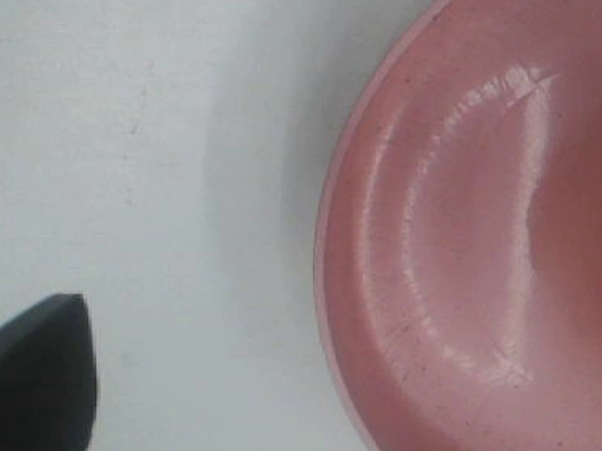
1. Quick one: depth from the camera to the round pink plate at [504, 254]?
0.256 meters
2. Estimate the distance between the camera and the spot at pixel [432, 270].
0.257 meters
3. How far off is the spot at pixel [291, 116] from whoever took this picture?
0.246 meters
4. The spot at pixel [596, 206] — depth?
0.250 meters
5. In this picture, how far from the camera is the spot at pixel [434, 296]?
0.259 meters
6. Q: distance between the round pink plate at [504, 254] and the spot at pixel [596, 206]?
0.033 meters
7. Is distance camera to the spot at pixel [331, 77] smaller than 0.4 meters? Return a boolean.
true
